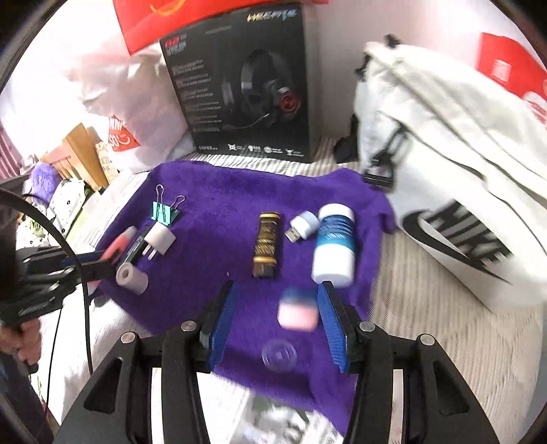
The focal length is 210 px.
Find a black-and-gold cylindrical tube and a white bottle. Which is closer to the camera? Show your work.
Black-and-gold cylindrical tube: pixel (265, 261), depth ≈ 20.2 cm
White bottle: pixel (335, 248), depth ≈ 17.4 cm
Compare the depths: 17.4 < 20.2
Closer to the camera: white bottle
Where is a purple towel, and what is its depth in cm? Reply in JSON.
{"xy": [215, 227], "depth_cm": 24.6}
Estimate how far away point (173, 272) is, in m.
0.217
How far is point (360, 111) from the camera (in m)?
0.222
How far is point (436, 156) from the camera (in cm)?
13.3
